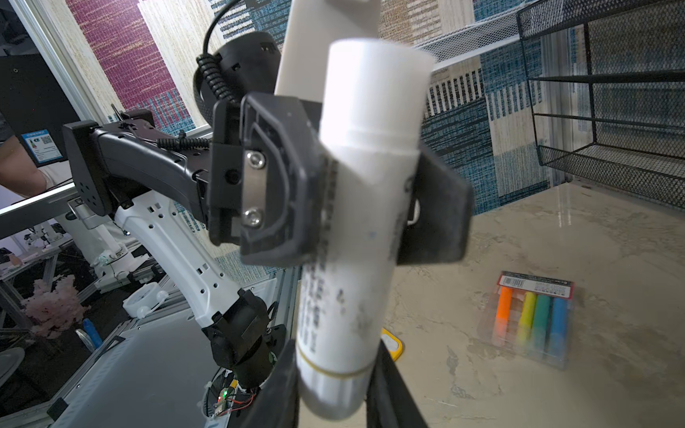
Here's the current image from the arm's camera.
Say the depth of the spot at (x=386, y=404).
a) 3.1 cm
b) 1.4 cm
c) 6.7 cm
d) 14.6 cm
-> c
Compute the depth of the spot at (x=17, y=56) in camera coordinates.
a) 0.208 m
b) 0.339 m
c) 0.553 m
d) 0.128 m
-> c
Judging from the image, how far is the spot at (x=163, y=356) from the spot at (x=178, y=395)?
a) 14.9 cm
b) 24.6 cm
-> a
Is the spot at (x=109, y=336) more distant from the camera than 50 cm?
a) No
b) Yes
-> b
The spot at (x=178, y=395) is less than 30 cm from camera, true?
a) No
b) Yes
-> a
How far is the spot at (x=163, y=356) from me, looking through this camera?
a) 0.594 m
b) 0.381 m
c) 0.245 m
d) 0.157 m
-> a
